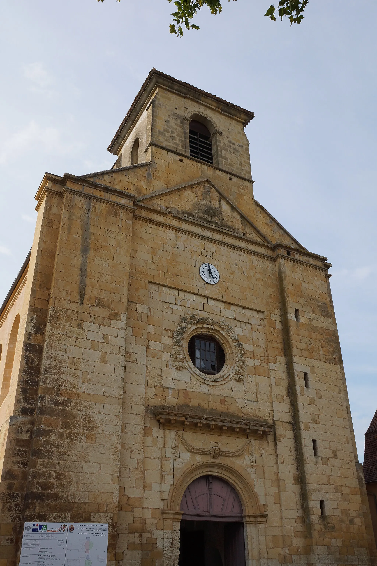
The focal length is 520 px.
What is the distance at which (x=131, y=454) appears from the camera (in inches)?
405

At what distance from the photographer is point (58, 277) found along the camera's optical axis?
10.8 meters

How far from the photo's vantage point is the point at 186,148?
1562 cm

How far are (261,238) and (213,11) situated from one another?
344 inches

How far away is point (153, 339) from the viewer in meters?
11.7

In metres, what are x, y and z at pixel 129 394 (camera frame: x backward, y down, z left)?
(-10.79, 2.29, 1.22)

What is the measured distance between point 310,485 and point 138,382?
4749 mm

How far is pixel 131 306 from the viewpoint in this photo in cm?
1172

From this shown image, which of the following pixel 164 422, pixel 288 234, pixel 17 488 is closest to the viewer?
pixel 17 488

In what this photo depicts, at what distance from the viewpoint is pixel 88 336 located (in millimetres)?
10539

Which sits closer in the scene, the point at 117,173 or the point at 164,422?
the point at 164,422

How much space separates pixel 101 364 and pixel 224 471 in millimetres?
3705

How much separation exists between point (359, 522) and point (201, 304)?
639cm

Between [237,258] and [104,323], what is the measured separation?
4.88m

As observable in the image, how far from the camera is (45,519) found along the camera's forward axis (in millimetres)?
8703

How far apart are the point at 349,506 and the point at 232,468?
129 inches

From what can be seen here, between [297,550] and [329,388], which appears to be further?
[329,388]

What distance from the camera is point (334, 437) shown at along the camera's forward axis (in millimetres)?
13102

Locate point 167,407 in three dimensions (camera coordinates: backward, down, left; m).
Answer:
(-11.13, 2.65, 0.44)

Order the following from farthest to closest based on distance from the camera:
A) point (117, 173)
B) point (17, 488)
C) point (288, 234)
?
point (288, 234)
point (117, 173)
point (17, 488)

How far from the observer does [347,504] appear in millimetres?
12453

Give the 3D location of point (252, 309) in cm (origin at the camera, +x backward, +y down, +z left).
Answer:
(-1376, 69, -168)

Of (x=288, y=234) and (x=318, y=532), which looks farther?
(x=288, y=234)
